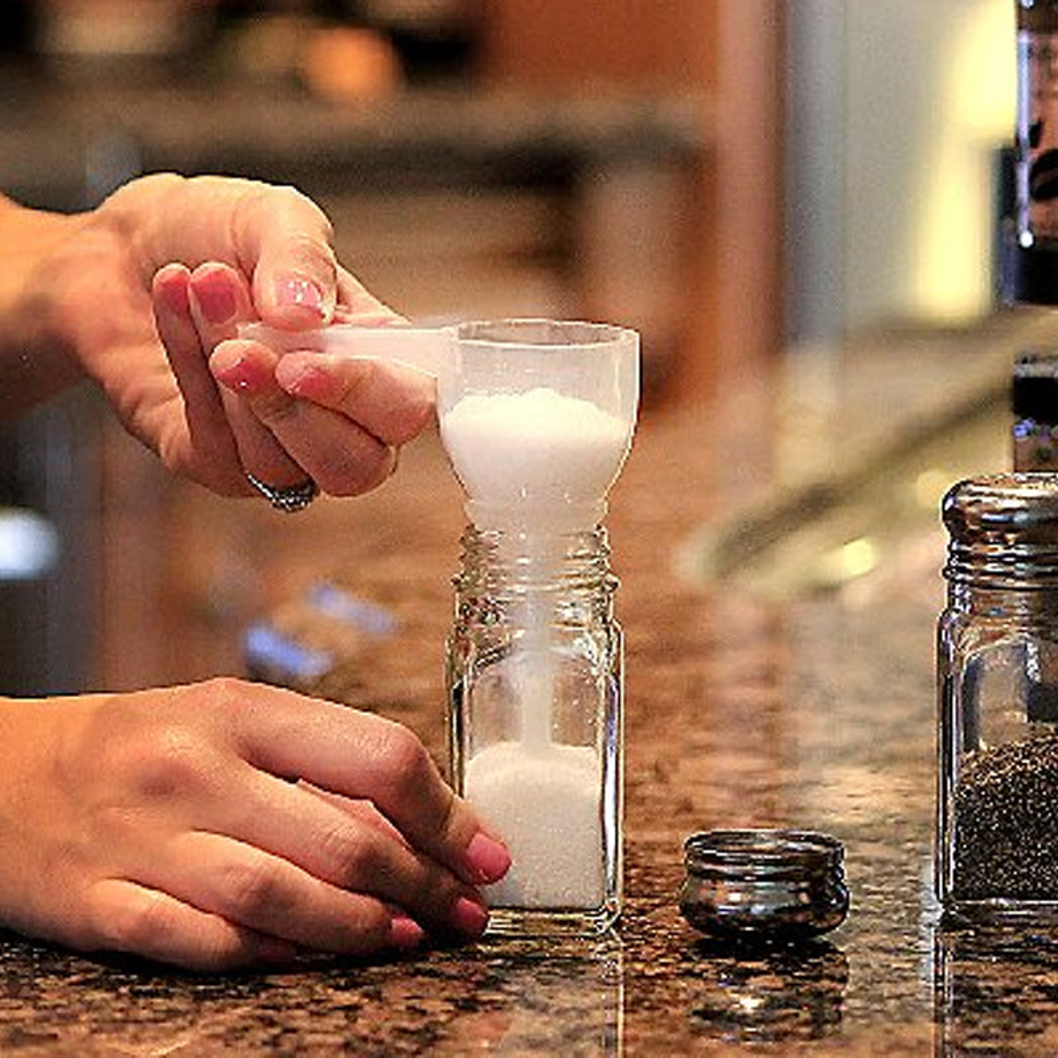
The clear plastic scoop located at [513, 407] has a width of 2 inches.
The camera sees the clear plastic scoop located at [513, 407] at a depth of 41 inches.
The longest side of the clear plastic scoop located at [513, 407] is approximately 4 inches.
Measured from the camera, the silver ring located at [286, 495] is 45 inches away.
